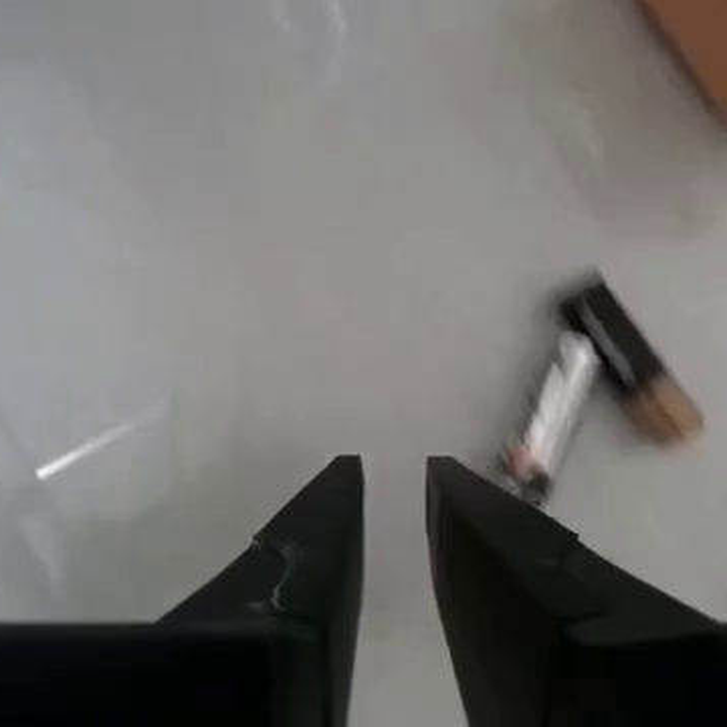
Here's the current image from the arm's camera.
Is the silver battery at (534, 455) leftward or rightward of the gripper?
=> Right.
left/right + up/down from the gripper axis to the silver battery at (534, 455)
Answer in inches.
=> 1.6 in to the right, then 0.8 in down.
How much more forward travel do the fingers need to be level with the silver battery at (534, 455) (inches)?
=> Around 1.9 in.
